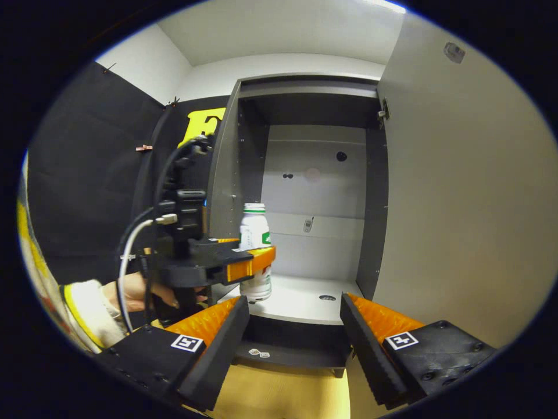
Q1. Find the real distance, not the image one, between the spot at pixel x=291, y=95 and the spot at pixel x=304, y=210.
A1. 15.4 inches

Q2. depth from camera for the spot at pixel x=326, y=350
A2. 15.4 inches

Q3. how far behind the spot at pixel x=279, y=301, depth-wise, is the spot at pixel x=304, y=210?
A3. 7.9 inches

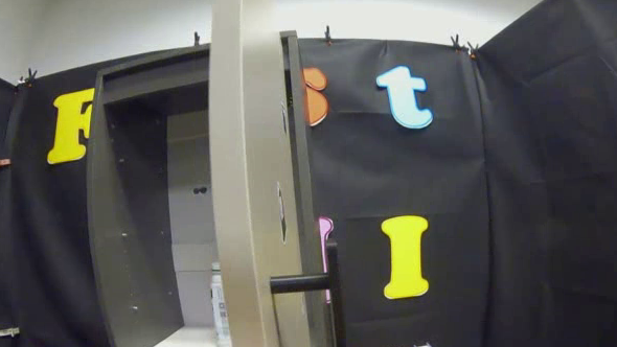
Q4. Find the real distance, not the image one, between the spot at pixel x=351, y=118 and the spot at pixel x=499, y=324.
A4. 39.5 inches

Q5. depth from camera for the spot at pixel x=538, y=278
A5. 33.5 inches

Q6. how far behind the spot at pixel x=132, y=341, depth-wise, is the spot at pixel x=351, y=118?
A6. 24.8 inches

